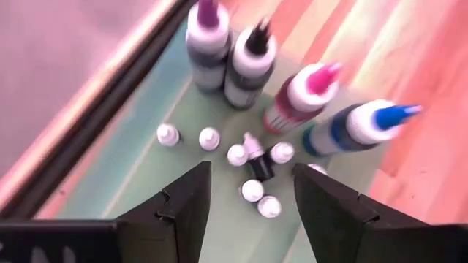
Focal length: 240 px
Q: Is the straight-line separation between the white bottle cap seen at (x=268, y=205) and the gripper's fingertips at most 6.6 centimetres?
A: no
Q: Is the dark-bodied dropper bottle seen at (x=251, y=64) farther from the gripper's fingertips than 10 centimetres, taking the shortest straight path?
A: no
